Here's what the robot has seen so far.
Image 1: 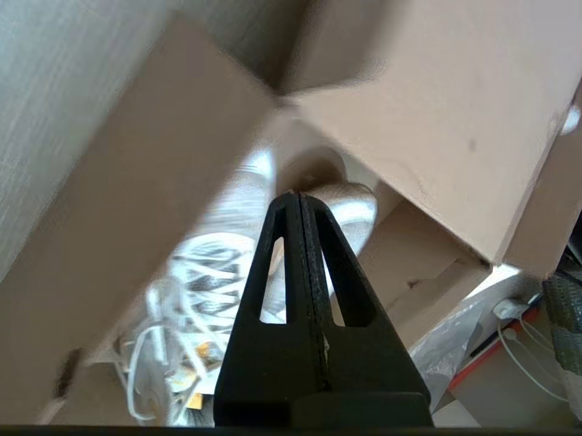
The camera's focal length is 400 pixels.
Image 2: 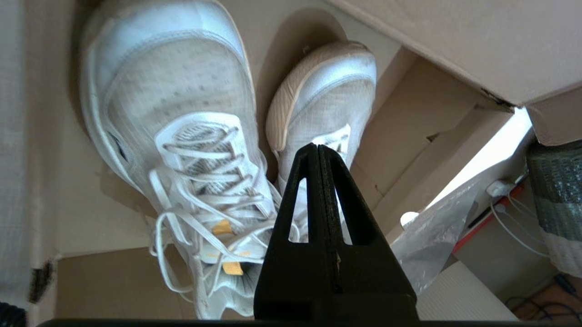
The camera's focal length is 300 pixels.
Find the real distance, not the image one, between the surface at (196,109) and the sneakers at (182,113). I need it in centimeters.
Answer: 0.7 cm.
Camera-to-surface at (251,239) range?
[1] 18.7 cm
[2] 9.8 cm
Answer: [1]
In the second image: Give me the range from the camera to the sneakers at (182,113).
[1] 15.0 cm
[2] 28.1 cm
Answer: [1]
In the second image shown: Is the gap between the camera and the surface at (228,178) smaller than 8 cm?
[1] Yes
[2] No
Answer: [2]
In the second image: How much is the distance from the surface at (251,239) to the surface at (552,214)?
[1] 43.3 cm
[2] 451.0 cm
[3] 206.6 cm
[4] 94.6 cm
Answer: [4]
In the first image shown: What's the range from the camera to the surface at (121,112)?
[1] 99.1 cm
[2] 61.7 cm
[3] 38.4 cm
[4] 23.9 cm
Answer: [4]
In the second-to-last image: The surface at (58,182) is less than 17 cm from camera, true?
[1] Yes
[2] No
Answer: [2]
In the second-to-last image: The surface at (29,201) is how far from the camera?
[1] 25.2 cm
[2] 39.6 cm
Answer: [1]
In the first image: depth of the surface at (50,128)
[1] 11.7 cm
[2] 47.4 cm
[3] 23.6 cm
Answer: [3]
